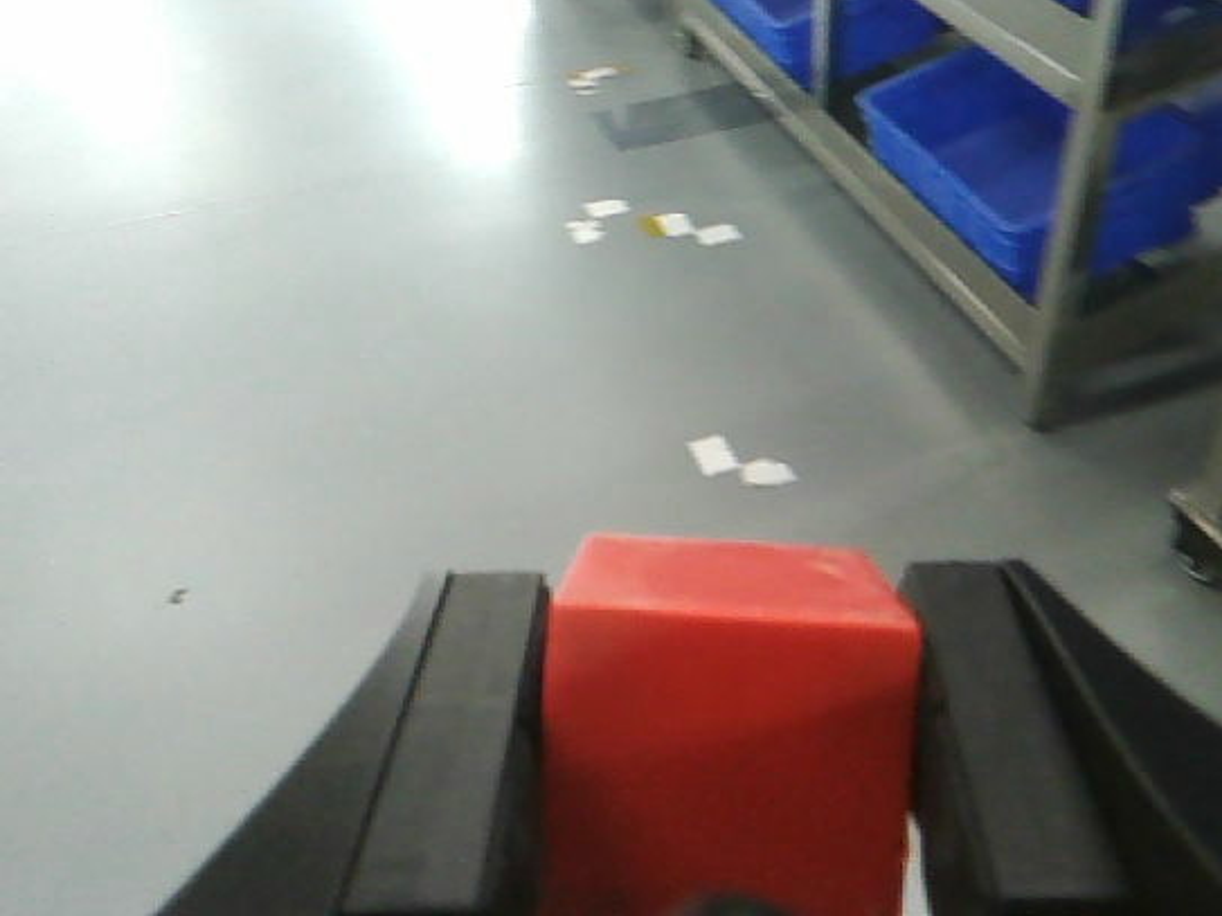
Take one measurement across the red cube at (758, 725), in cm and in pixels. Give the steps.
True size ≈ 3.4 cm
Endpoints: (545, 725), (912, 725)
Size in pixels = 912 - 545 = 367 px
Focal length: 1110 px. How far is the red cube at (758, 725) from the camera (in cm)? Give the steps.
Depth = focal length * true size / size in pixels = 1110 * 3.4 / 367 = 10.3 cm
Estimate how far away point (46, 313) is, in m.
1.783
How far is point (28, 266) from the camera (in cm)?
188.8
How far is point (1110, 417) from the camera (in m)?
1.562
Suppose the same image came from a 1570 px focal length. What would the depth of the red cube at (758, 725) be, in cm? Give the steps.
Depth = focal length * true size / size in pixels = 1570 * 3.4 / 367 = 14.5 cm
